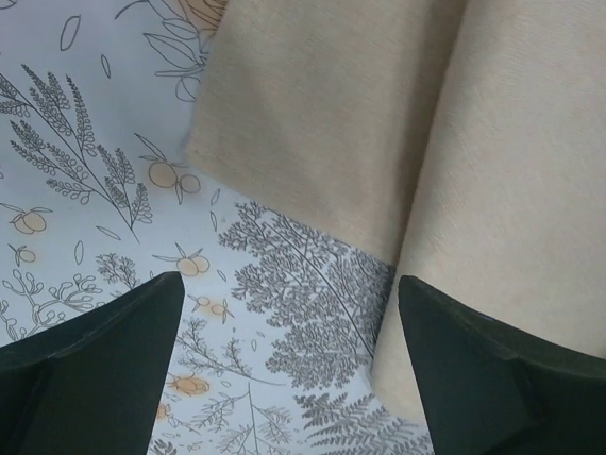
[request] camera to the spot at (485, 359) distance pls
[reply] Around 8.3 cm
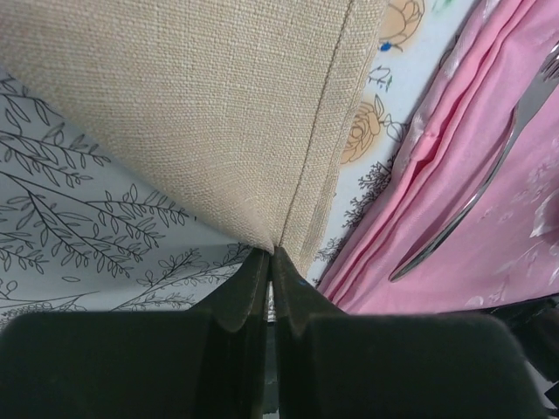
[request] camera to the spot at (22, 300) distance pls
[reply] Around 12.0 cm
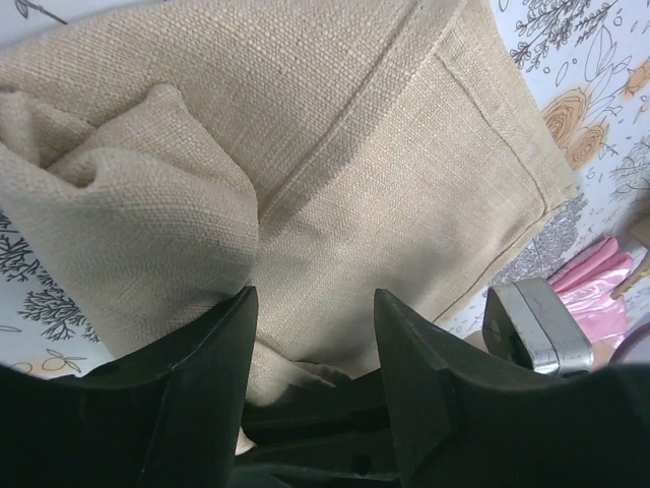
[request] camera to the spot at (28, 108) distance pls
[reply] Around 8.3 cm
